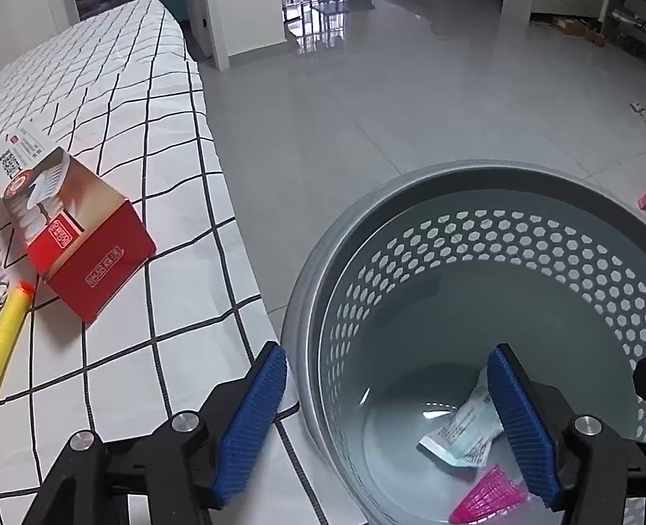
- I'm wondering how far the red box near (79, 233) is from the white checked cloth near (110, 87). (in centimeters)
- 25.6cm
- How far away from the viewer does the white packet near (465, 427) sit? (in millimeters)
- 339mm
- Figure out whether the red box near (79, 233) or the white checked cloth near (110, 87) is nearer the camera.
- The red box
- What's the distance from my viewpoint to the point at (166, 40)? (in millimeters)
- 411mm
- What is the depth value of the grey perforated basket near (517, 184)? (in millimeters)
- 230mm
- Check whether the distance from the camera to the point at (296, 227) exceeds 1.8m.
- No
